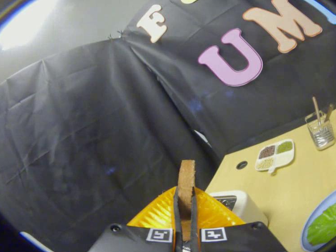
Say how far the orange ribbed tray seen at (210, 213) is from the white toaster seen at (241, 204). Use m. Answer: 0.14 m
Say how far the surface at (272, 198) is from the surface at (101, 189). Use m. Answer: 0.71 m
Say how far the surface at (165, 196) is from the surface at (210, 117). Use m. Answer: 0.88 m
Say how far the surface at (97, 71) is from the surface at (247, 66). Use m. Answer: 0.93 m
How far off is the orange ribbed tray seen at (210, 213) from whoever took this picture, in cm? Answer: 9 cm
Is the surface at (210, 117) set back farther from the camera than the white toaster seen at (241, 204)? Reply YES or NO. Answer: YES
